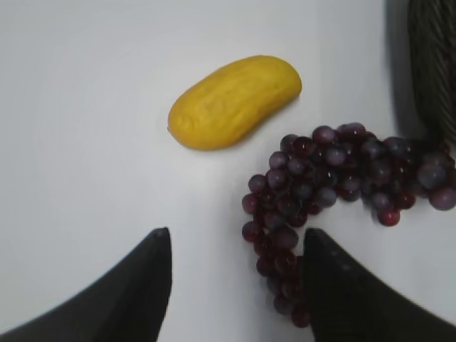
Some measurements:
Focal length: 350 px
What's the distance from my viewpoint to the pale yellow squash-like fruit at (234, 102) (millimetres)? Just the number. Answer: 288
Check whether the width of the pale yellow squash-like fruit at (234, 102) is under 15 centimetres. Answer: Yes
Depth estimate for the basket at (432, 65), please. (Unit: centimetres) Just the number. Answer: 26.8
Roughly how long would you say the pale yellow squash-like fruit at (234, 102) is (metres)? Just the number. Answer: 0.115
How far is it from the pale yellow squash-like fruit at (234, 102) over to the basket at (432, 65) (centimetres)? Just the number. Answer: 15.2
